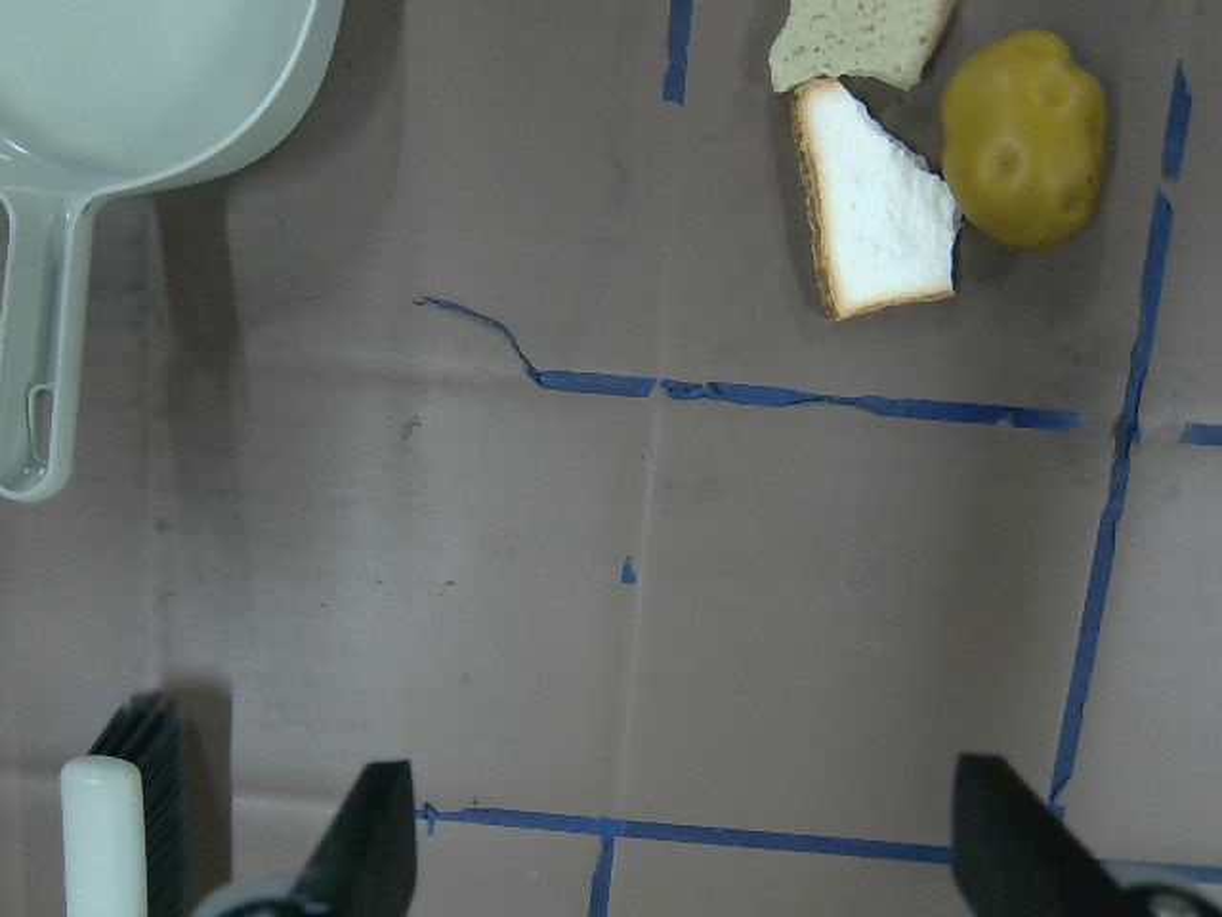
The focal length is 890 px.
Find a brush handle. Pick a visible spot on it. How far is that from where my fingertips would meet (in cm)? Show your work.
Where the fingertips would meet: pixel (680, 778), depth: about 16.0 cm
Brush handle: pixel (100, 788), depth: about 42.0 cm
Ahead = object depth - fingertip depth = 42.0 - 16.0 = 26.0 cm
Right of the fingertips: about -25.6 cm
Down from the fingertips: about 9.9 cm
Straight-line distance = sqrt(ahead^2 + right^2 + down^2) = sqrt(26.0^2 + (-25.6)^2 + 9.9^2) = 37.8 cm
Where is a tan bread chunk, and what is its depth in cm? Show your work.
Position in the image: (884, 39)
Edge pixels: (772, 45), (934, 45)
Span in the image = 934 - 772 = 162 px
True span: about 7.3 cm
Depth = focal length * true span / span in the image = 890 * 7.3 / 162 = 40.1 cm
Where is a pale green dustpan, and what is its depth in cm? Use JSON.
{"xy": [128, 96], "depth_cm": 42.2}
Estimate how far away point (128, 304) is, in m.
0.440
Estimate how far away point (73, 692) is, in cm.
47.5
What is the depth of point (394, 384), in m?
0.444
